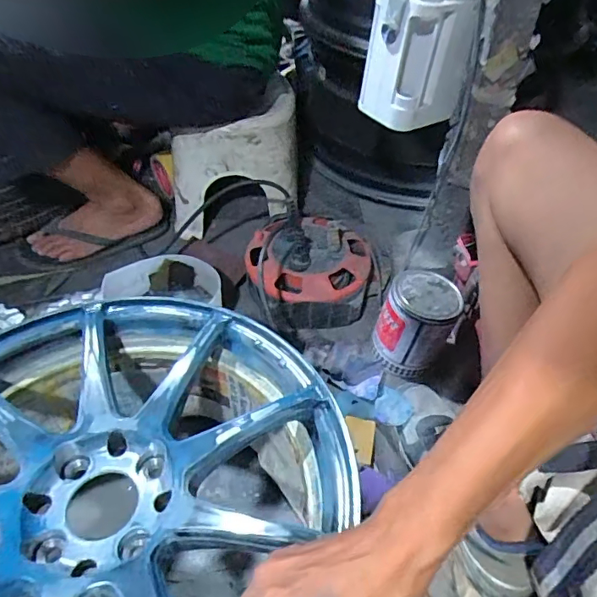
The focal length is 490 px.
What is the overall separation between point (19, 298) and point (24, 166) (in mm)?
210

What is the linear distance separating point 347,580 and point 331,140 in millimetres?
871

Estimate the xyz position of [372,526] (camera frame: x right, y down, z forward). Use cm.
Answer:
(4.7, 14.5, 31.4)

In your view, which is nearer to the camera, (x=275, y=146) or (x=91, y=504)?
(x=91, y=504)

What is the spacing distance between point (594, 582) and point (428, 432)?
0.912ft

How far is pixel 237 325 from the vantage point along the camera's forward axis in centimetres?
54.1

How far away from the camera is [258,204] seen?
95.3 cm

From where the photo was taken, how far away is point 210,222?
0.915 m

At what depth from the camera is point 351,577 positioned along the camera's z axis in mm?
282

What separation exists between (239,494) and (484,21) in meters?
0.647

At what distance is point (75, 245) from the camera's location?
0.837m

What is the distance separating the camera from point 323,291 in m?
0.748

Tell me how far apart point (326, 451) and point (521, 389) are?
206 millimetres

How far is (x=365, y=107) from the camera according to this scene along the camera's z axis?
0.685 meters

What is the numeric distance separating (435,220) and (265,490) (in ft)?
1.556

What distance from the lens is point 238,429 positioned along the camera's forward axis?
44.6 centimetres

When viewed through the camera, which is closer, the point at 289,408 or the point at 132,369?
the point at 289,408

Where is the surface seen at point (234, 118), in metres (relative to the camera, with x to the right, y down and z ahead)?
(-0.103, -0.292, 0.795)

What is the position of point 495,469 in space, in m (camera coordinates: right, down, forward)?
(0.116, 0.101, 0.288)

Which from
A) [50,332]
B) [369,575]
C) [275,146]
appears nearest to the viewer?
[369,575]

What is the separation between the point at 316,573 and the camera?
0.286 meters

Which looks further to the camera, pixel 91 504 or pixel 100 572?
pixel 91 504

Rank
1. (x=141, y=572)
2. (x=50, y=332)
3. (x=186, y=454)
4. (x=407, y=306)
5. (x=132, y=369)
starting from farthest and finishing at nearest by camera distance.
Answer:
(x=407, y=306) > (x=132, y=369) > (x=50, y=332) > (x=186, y=454) > (x=141, y=572)
